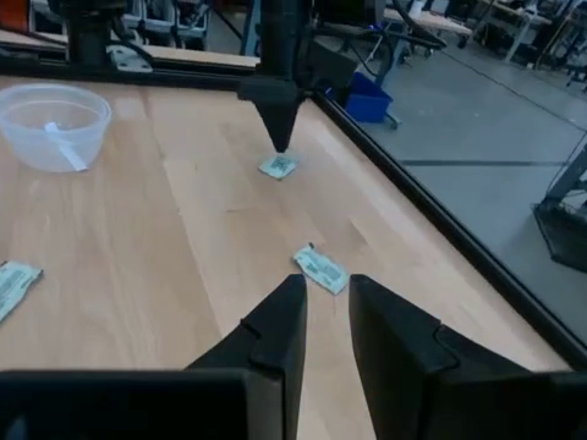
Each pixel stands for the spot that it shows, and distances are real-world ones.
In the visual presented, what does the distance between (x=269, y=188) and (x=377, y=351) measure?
38.5 centimetres

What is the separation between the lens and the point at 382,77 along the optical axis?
118.38 inches

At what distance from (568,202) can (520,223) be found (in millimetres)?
732

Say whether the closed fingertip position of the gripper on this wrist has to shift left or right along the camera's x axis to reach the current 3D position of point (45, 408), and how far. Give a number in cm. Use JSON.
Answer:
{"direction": "left", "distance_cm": 3.1}

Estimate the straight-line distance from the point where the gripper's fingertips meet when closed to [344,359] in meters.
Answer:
0.22

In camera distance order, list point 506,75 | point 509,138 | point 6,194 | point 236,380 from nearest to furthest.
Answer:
point 236,380
point 6,194
point 509,138
point 506,75

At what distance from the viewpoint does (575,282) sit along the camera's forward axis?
2.02 m

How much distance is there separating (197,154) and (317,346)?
27.8 cm

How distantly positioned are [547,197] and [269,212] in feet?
8.95

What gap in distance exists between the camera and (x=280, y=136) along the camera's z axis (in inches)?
18.84

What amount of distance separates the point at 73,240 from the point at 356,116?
2604 millimetres

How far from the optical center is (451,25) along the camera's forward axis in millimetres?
2566

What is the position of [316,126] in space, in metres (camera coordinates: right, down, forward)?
(0.036, -0.149, 0.628)

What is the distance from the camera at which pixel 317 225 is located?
16.90 inches

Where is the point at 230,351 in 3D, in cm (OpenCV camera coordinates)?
(-1.0, 2.1, 6.3)

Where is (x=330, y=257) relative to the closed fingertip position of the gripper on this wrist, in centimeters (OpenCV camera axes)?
(2.9, 1.9, 28.6)

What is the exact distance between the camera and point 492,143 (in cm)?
319.5

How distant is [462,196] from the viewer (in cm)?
237.1

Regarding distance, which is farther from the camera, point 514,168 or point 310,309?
point 514,168

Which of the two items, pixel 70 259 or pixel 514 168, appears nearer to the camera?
pixel 70 259

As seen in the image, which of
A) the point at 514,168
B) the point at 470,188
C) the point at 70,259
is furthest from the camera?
the point at 514,168

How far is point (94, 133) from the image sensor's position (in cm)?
38.3

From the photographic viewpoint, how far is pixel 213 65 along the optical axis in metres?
0.66

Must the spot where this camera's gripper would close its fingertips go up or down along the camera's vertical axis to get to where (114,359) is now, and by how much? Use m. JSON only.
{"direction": "down", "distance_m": 0.074}

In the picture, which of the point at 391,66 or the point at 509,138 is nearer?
the point at 391,66

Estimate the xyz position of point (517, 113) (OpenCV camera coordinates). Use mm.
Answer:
(2313, -1104, 4080)

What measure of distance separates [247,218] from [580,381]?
381 millimetres
